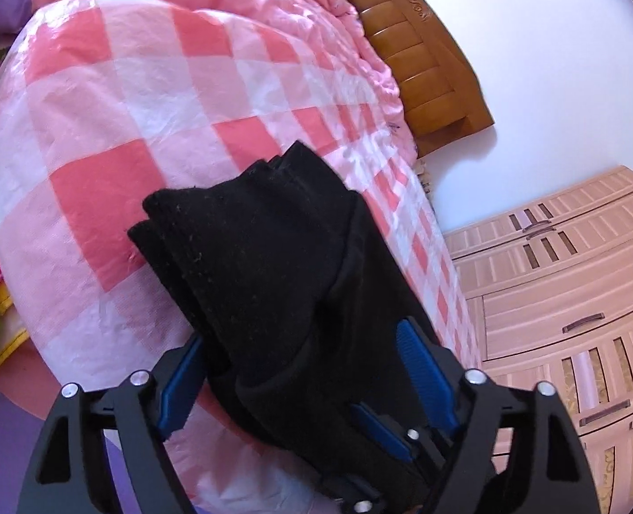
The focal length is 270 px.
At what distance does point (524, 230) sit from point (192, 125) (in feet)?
5.757

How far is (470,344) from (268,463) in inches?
25.51

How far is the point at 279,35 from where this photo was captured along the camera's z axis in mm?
237

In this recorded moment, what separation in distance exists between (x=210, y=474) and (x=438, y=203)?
1.963 m

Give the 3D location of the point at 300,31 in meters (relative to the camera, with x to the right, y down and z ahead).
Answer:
(-0.024, -0.382, 0.347)

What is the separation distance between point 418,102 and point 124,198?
163.2 cm

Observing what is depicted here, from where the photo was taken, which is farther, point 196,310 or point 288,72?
point 288,72

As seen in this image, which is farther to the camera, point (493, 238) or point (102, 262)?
point (493, 238)

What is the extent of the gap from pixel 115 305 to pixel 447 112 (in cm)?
170.4

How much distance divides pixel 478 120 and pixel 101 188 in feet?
5.862

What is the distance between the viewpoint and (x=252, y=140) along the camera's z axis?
0.181 meters

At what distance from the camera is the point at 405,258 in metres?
0.353

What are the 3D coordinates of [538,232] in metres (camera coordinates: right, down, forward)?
(1.274, -0.133, 1.181)

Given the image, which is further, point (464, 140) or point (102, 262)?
point (464, 140)

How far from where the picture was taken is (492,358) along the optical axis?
33.35 inches

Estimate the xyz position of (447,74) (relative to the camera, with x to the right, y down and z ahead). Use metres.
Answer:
(0.765, -1.046, 1.188)

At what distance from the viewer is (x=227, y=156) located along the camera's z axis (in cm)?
15.8

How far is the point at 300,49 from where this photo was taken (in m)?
0.266

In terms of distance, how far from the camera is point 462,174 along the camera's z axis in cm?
158.8

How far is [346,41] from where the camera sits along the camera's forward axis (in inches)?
30.51

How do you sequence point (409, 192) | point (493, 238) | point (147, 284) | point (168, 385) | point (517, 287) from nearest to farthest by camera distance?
point (168, 385) → point (147, 284) → point (409, 192) → point (517, 287) → point (493, 238)

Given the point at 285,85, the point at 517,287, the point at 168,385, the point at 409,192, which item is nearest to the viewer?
the point at 168,385

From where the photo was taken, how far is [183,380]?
7.6 cm
